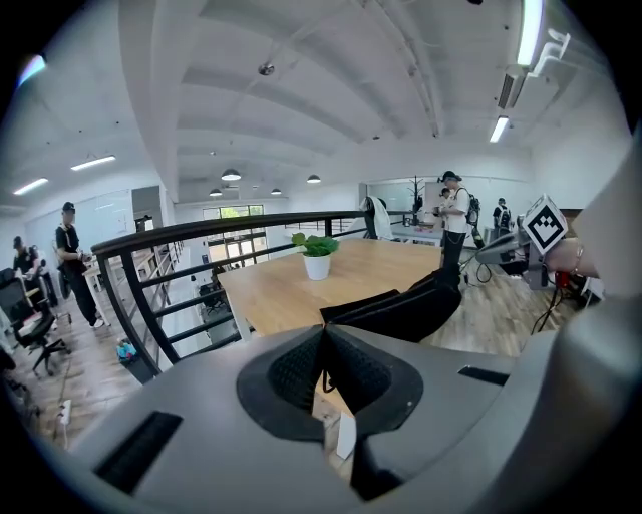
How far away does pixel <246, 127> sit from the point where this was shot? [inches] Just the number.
121.8

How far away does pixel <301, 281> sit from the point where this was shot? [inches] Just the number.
22.5

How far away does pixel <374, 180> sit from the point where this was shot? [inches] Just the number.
189.1

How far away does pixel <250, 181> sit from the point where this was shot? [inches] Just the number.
234.5

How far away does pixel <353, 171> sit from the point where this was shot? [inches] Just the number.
201.0

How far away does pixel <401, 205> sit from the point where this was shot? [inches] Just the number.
177.7

